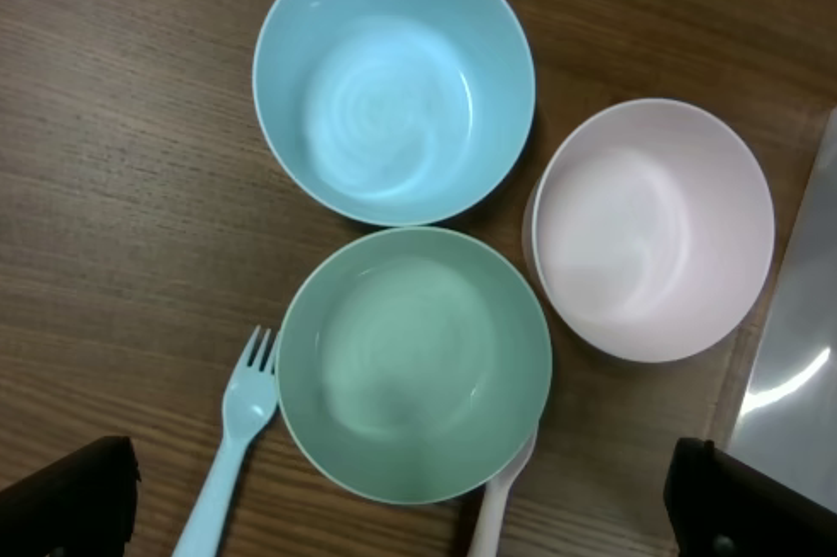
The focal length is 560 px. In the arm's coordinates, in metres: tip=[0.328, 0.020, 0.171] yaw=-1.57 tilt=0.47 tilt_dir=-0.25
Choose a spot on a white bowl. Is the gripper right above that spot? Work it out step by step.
White bowl: at (648, 232)
Spot straight below the gripper: (356, 334)
Gap right in the image ≈ 0.155 m
Gap up in the image ≈ 0.055 m
Image right, in the arm's axes = (cos(yaw), sin(yaw)) = (cos(-1.57), sin(-1.57)) = (0.001, -1.000)
Image up, in the arm's axes = (-sin(yaw), cos(yaw)) = (1.000, 0.001)
Move = gap right × image right + gap up × image up = 0.155 × (0.001, -1.000) + 0.055 × (1.000, 0.001) = (0.055, -0.155) m
Target = tip + move = (0.328, 0.020) + (0.055, -0.155) = (0.383, -0.135) m
Length of the move = √(0.055² + (-0.155)²) = 0.164 m
Lined up (within 0.02 m)? 0.164 ≥ 0.02, so no
